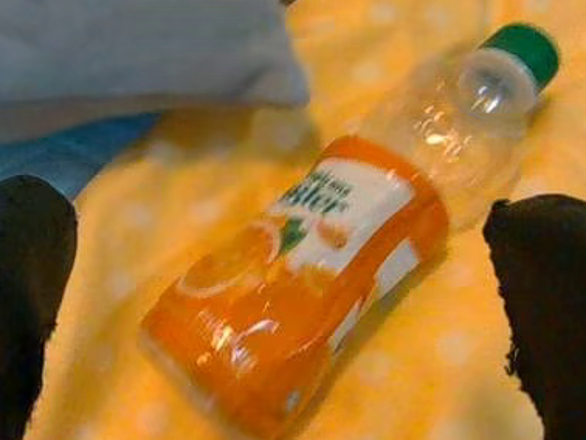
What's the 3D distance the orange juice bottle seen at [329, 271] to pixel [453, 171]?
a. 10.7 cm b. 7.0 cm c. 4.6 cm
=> b. 7.0 cm
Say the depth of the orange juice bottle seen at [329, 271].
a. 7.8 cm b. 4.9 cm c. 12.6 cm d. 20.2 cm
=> d. 20.2 cm
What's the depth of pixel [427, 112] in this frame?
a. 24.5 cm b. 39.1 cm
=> a. 24.5 cm
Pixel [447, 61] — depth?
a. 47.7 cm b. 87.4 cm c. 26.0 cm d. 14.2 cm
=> c. 26.0 cm
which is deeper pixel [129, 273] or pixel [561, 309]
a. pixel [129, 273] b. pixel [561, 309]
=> a. pixel [129, 273]
